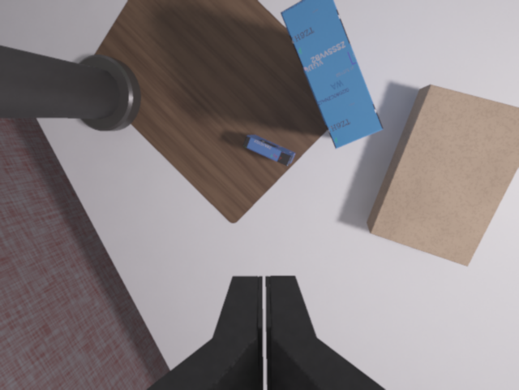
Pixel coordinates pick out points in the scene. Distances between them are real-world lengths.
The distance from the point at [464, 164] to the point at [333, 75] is 0.178 meters.
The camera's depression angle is 72°.
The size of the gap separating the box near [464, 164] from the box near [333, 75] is 0.039 meters.
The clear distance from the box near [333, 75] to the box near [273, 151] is 0.047 meters.
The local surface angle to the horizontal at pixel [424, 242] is 0°.
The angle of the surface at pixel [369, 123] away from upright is 90°.
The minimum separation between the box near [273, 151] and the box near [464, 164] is 0.101 meters.
